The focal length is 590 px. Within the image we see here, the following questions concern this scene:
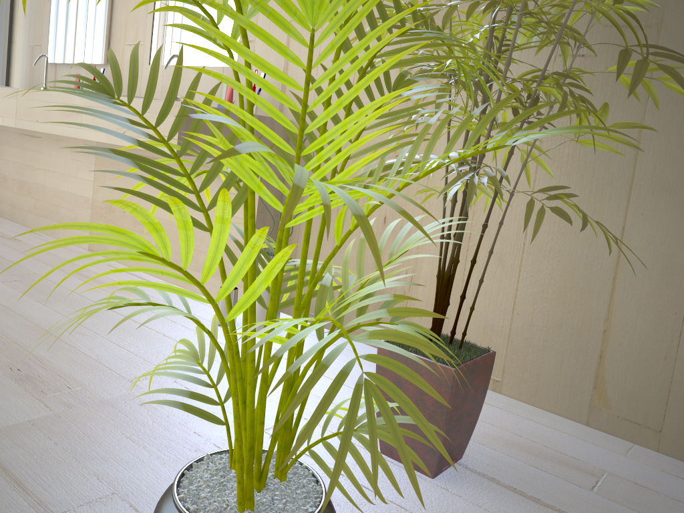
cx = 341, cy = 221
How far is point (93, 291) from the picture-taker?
2.37m

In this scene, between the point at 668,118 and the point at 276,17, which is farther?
the point at 668,118

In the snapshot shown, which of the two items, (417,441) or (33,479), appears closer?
(33,479)

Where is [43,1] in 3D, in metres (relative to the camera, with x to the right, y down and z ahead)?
(-1.83, -1.34, 3.62)

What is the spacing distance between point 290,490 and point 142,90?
2579 mm

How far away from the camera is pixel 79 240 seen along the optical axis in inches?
22.3

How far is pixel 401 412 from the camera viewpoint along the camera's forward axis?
1.31 metres

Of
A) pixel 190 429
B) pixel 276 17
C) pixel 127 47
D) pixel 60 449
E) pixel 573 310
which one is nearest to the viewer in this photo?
pixel 276 17

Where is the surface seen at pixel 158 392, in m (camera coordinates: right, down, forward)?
(-0.27, 0.25, 0.86)

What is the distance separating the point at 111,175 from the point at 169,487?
2370 millimetres

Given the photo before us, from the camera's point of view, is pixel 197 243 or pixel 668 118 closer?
pixel 668 118

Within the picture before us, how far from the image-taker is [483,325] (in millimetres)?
1869

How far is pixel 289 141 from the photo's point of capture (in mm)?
2371

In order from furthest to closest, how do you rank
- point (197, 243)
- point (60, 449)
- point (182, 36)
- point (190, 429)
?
point (182, 36) > point (197, 243) > point (190, 429) > point (60, 449)

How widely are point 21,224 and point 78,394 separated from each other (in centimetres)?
247

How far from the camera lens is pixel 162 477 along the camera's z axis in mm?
1170

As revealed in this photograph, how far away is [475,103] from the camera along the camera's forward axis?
3.75 feet

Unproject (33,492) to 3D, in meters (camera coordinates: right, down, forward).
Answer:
(-0.56, 0.49, 1.07)

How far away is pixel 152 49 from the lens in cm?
294

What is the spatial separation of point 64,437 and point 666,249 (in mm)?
1524

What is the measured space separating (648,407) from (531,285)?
0.44 meters

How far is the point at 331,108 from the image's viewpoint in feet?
2.13

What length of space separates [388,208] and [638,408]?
0.97 m
